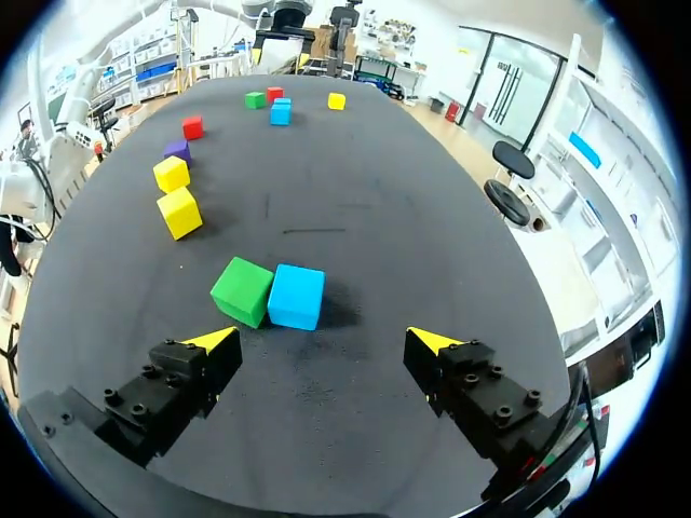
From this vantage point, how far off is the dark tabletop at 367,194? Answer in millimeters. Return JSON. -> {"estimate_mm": 249}
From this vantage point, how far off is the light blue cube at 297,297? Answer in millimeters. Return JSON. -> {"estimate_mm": 129}
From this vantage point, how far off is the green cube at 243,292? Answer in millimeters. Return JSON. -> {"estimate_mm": 125}
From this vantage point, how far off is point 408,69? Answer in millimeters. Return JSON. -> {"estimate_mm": 3084}
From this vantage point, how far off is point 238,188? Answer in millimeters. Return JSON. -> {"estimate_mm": 224}
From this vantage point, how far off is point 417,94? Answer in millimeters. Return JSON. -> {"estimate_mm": 3562}
